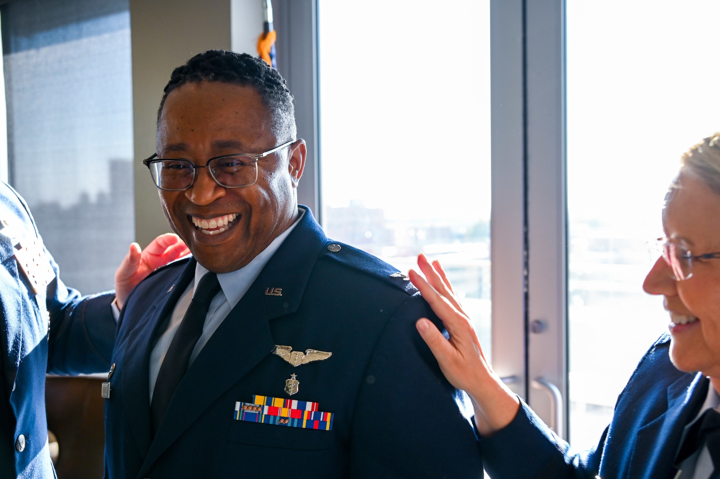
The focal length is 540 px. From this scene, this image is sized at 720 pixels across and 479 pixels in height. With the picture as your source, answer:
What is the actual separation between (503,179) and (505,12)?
0.55 meters

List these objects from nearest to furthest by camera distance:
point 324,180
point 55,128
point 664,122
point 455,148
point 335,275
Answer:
point 335,275, point 664,122, point 455,148, point 324,180, point 55,128

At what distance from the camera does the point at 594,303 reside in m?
1.77

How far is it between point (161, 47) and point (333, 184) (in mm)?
911

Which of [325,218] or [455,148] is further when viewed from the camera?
[325,218]

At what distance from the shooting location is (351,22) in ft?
7.36

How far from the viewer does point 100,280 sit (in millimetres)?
2711

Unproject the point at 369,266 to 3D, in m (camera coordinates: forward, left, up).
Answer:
(1.07, -0.02, -0.05)

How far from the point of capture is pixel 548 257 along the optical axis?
5.82ft

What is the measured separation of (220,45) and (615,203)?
1553mm

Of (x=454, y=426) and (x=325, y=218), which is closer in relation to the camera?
(x=454, y=426)

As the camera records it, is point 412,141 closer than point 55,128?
Yes

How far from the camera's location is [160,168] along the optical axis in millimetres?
1083

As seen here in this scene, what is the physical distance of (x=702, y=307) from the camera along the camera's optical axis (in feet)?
2.81

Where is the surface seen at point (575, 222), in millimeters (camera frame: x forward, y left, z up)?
(1766, -700, 54)

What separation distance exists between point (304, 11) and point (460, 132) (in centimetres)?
92

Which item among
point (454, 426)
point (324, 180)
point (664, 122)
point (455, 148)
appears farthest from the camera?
point (324, 180)

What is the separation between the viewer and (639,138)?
5.47 ft

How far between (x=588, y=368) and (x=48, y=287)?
5.69 ft

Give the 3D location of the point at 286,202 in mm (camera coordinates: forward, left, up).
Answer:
(1119, 152, 77)

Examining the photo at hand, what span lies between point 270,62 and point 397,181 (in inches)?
28.1

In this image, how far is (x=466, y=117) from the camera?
1943mm

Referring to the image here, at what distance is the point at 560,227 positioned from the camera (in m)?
1.75
